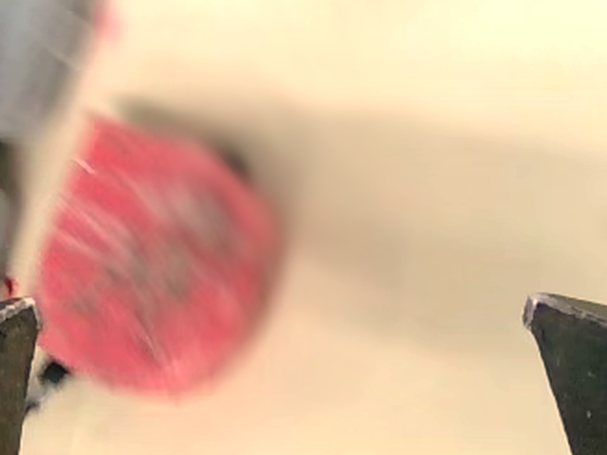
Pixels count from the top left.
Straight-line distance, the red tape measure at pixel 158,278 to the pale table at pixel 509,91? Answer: About 8.7 cm.
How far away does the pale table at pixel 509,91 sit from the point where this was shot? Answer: About 16.1 cm.
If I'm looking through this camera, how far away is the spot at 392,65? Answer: About 17.4 cm.
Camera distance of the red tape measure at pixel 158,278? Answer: About 16.8 cm.
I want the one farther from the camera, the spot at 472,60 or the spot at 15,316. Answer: The spot at 472,60.
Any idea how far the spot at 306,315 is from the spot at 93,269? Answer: About 5.4 cm.
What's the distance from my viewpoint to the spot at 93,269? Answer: About 17.4 cm.
